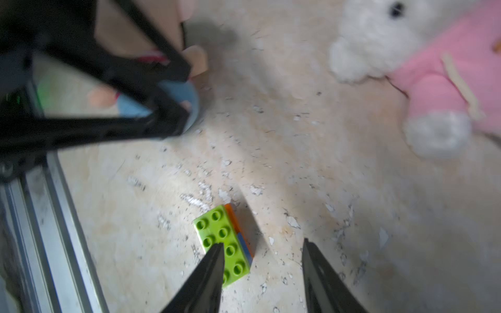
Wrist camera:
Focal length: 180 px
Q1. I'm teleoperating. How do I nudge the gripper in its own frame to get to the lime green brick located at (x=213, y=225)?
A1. left: 45 mm, down: 48 mm and forward: 61 mm

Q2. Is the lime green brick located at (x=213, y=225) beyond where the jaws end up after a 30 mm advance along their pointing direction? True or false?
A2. true

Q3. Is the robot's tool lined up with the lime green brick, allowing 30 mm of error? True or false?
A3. false

